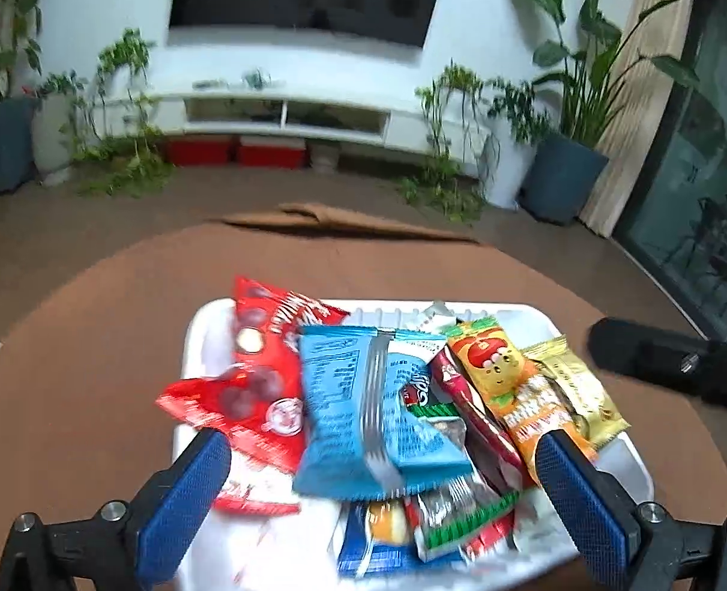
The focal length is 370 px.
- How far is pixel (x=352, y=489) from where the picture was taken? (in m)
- 0.148 m
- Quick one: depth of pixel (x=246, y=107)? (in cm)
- 170.6 cm
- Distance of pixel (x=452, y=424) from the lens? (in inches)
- 7.3 in
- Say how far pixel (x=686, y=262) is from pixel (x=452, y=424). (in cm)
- 301.5 cm
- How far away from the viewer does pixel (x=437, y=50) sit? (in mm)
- 1765 mm
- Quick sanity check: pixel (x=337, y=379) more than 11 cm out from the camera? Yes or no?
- Yes
